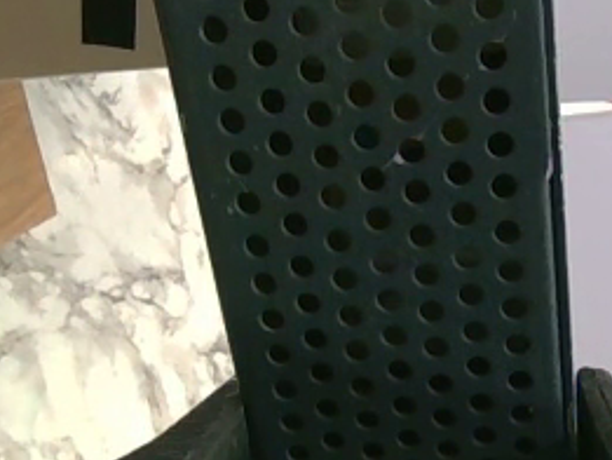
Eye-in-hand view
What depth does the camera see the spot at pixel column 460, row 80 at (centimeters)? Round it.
~10 centimeters.
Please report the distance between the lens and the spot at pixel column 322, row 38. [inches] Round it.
~4 inches.
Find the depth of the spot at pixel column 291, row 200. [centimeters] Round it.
~11 centimeters.
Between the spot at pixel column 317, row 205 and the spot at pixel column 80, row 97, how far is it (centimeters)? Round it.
~56 centimeters.
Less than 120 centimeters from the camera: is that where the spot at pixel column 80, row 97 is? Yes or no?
Yes.
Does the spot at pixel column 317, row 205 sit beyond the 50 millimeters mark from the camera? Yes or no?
Yes.
